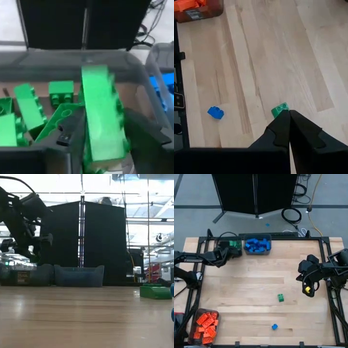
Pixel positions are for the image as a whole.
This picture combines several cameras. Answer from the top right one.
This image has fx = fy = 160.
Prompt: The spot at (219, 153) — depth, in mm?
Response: 35 mm.

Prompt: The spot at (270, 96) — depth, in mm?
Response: 451 mm.

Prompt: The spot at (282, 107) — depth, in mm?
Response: 420 mm.

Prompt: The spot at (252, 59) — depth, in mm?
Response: 494 mm.

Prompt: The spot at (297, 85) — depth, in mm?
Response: 444 mm.

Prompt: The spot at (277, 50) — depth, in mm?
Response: 485 mm.

